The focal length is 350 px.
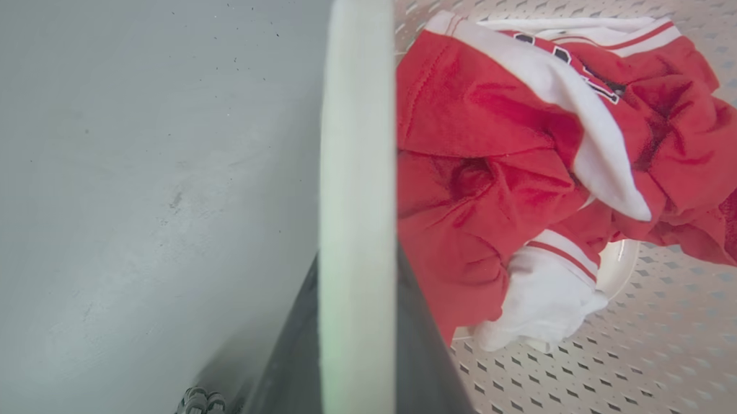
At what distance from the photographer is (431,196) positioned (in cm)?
18.6

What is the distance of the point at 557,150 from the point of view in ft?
0.61

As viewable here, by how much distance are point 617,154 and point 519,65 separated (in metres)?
0.06

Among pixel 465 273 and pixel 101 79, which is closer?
pixel 465 273

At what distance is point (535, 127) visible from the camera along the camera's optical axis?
0.605 feet

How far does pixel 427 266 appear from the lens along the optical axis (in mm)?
177

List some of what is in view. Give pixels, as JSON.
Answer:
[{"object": "white side handle", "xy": [356, 109]}]

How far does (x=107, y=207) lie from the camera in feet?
1.05

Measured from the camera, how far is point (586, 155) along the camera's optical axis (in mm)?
178

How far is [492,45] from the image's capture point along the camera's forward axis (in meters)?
0.17

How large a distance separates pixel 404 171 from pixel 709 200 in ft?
0.59

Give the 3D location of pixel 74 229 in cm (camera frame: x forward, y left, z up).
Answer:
(32.1, 27.5, -2.1)

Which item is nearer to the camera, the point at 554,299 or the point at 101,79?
the point at 554,299

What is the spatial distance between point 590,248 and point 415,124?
0.474 feet

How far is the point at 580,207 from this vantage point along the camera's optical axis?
0.20 metres

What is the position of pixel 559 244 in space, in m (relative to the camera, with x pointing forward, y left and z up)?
(0.217, -0.120, -0.023)

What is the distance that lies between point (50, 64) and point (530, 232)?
17.77 inches
